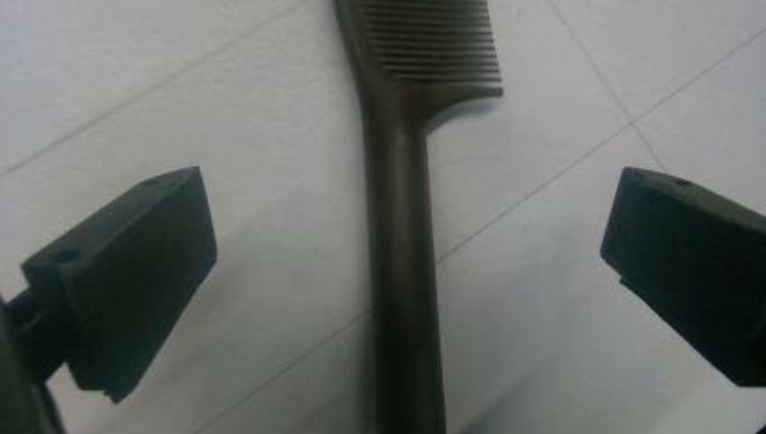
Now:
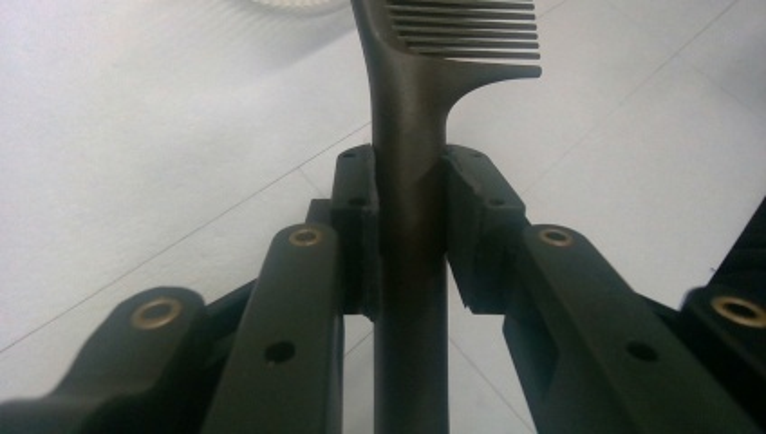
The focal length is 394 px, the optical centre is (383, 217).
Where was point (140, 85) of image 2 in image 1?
out of view
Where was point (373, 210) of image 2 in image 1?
on the gripper
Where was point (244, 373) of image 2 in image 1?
on the gripper
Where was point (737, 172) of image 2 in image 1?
out of view
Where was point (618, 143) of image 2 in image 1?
out of view
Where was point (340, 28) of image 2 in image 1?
out of view
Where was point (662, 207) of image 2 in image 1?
out of view
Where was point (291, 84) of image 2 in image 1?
out of view
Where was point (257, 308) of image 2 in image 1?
on the gripper
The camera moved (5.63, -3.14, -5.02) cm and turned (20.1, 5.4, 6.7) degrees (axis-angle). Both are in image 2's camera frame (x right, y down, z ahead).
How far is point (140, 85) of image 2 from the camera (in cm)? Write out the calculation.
In image 1: out of view, so can't triangulate
Depth by eye ≈ 22.4 cm
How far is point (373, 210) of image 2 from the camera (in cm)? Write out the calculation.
In image 1: it moves with the camera, so can't triangulate
Depth by eye ≈ 8.0 cm
